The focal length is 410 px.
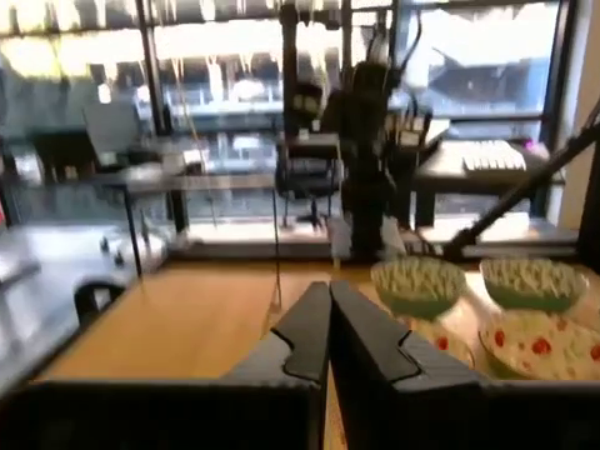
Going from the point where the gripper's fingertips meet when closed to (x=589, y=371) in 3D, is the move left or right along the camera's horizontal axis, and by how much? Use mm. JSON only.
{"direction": "right", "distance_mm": 264}

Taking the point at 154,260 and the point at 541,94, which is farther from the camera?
the point at 541,94

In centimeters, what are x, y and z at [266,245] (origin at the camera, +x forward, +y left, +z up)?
(75.4, 6.3, -3.9)

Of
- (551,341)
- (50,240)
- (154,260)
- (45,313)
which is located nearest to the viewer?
(551,341)

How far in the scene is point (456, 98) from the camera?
9.727ft

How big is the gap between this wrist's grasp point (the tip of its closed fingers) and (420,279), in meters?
0.48

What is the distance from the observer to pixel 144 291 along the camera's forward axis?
0.55m

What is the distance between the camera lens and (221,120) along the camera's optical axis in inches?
123.55

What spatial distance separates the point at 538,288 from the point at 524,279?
19 millimetres

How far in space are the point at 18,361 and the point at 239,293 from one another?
183.5cm

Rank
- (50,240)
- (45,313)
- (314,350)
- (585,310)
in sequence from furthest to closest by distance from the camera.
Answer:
(50,240) > (45,313) > (585,310) > (314,350)

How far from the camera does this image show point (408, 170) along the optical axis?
105.0cm

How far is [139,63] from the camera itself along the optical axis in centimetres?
303.9

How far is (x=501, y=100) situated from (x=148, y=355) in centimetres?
317.9

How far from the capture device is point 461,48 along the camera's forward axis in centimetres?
286.3

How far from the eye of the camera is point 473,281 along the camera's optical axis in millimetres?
616

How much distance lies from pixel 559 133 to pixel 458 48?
94.4 centimetres

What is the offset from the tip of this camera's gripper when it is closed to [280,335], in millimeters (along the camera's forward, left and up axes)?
(-38, 11, 0)

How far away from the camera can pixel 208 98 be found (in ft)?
10.18

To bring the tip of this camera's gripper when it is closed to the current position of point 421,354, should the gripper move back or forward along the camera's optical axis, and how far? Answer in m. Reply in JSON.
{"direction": "back", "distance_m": 0.044}

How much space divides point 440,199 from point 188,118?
8.455 feet

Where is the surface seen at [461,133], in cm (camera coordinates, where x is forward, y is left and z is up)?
(302.1, -120.1, 68.3)

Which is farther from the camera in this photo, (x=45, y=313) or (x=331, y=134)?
(x=45, y=313)

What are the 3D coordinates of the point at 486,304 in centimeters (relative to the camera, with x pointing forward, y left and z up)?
(55.3, -25.5, -10.9)

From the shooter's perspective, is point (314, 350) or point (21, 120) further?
point (21, 120)

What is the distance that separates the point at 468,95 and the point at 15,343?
3205 mm

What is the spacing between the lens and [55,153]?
2.07 metres
